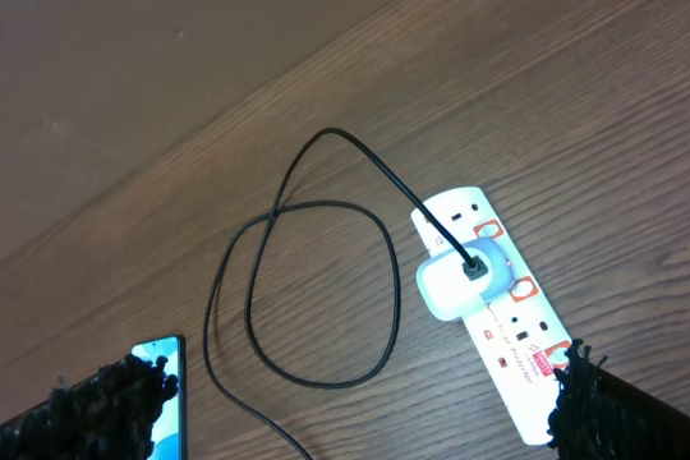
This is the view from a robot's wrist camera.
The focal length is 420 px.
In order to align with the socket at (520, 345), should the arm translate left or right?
right

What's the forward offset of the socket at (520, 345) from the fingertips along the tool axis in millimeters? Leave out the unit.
175

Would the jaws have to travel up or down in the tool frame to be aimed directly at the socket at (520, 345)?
down

